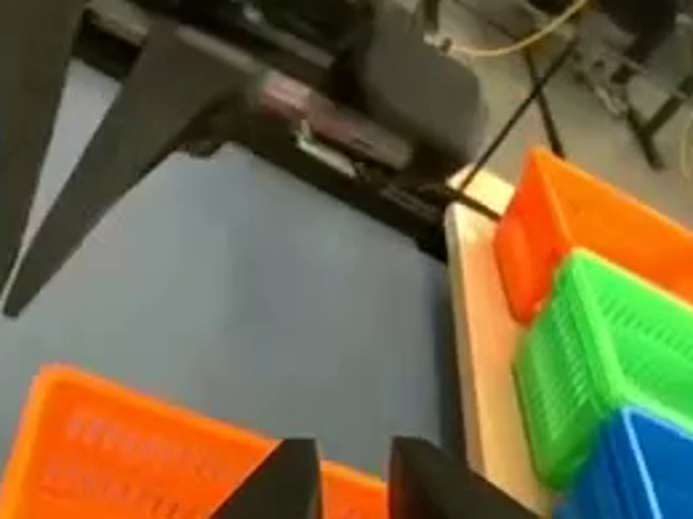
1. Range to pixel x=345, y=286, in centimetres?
Approximately 53.0 centimetres.
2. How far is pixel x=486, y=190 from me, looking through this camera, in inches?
Somewhere near 27.4 inches.
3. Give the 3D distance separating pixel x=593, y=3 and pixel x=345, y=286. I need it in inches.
It comes to 132.3 inches.
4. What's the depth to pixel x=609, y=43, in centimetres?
Its depth is about 366.0 centimetres.
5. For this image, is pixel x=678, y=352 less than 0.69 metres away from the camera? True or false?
True.
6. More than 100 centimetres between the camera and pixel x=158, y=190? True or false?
False.
